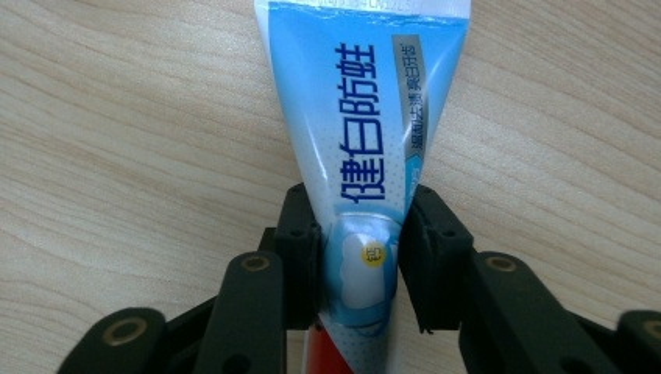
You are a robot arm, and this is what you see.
Question: What's the additional depth of pixel (49, 248) compared with the blue toothpaste tube @ (367, 133)? Roughly is fine.
Answer: 39mm

Question: What's the additional depth of pixel (212, 70) compared with pixel (360, 183)? Roughly is fine.
Answer: 33mm

Question: Depth reading at pixel (471, 78)? Roughly is fine.
Answer: 111mm

Question: Along the viewing direction, how far away is pixel (55, 142)? Roughly is fine.
Answer: 111mm

